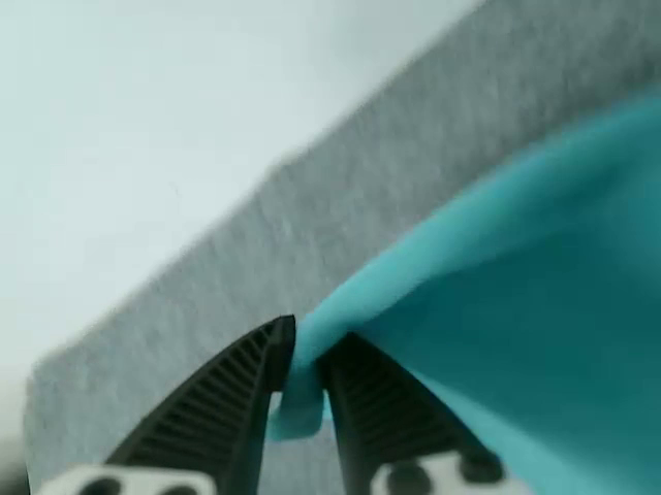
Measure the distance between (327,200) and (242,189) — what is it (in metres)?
0.085

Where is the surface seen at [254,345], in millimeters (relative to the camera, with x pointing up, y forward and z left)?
(-24, 116, 19)

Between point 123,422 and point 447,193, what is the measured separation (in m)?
0.331

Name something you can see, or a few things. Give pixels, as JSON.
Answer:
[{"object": "teal shirt", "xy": [495, 309]}]

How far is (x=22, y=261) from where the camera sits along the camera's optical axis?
382 millimetres

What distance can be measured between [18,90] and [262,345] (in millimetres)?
261

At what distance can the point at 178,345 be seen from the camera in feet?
1.284

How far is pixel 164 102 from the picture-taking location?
1.041ft

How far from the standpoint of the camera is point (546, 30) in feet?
0.941

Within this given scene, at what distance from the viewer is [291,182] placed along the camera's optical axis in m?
0.371

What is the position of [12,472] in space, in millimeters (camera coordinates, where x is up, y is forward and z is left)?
(-254, 523, 358)

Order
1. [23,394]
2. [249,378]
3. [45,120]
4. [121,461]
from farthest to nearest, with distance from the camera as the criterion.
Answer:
[23,394]
[45,120]
[249,378]
[121,461]

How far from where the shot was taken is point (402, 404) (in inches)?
3.81

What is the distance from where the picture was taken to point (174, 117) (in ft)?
1.074

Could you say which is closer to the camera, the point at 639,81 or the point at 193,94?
the point at 639,81

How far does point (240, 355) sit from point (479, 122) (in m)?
0.240

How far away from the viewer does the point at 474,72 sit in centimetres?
30.7

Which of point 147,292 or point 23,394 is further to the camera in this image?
point 23,394
